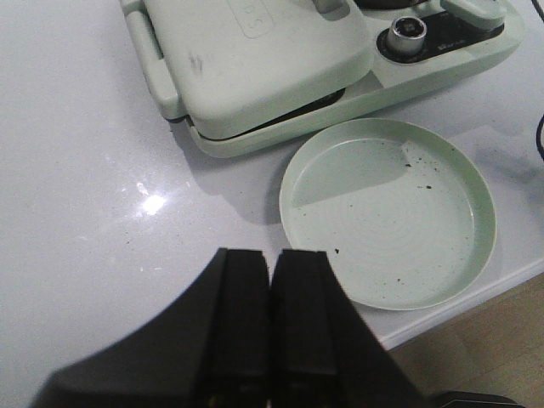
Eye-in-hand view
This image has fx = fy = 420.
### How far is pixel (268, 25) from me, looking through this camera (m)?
~0.348 m.

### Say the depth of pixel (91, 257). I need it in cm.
~37.1 cm.

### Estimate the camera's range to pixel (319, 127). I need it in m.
~0.396 m.

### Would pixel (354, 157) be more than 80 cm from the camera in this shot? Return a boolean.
False

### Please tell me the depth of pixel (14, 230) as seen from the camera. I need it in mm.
~383 mm.

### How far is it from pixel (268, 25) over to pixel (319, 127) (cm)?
~10.3 cm.

